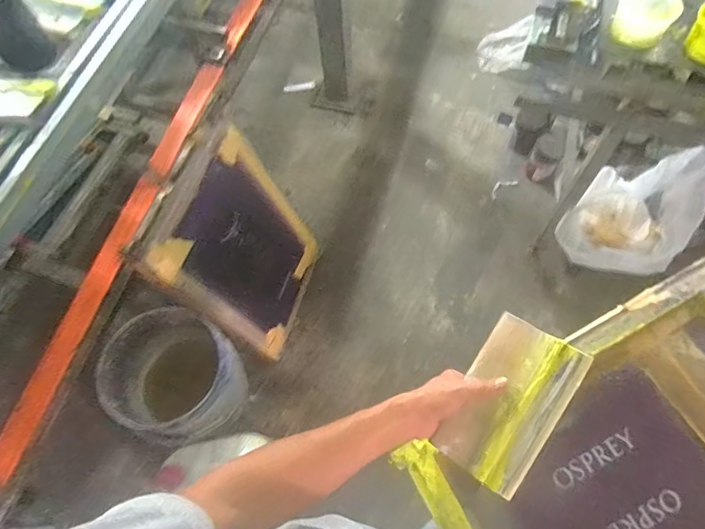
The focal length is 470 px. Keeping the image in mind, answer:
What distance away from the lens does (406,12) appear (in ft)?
6.834

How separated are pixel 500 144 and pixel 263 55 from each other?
1054mm

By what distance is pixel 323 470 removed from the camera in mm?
512

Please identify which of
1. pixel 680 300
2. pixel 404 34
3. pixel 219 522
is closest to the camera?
pixel 219 522

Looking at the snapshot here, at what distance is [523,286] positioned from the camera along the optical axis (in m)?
1.596

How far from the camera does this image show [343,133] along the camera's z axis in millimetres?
1866

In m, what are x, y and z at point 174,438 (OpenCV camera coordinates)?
(-0.448, 0.445, 1.228)

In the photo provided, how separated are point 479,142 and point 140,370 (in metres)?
1.414

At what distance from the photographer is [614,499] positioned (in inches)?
23.49

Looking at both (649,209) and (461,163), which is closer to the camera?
(649,209)

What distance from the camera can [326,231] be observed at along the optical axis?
1.707 meters

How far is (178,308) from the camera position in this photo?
1.278 m

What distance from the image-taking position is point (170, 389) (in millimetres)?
1330

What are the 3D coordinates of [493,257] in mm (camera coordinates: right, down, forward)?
(504, -24, 1641)

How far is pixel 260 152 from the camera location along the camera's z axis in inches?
71.32

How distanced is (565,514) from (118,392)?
0.990 meters

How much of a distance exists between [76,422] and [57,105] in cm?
84.4

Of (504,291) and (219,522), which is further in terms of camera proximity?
(504,291)

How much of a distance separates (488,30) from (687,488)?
6.448 feet

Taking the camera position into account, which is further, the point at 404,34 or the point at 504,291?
the point at 404,34

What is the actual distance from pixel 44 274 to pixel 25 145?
71.9cm

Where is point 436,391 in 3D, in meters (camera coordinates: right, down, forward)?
(0.107, 0.159, 0.580)

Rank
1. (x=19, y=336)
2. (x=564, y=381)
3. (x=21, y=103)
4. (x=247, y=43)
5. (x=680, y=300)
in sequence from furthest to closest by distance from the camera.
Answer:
1. (x=247, y=43)
2. (x=19, y=336)
3. (x=21, y=103)
4. (x=680, y=300)
5. (x=564, y=381)
